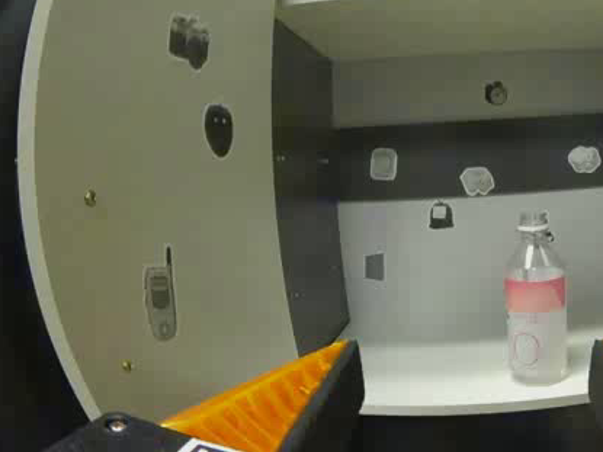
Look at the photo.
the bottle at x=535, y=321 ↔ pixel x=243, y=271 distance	25.3 cm.
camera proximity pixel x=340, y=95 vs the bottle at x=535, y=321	The bottle at x=535, y=321.
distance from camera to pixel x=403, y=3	39.6 cm.
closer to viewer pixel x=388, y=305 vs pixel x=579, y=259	Pixel x=579, y=259.
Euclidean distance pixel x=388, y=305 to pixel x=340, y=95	35.3 cm.
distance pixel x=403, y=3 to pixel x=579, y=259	45.4 cm.
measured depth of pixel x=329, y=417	12.5 cm.
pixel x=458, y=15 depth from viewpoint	41.9 cm.
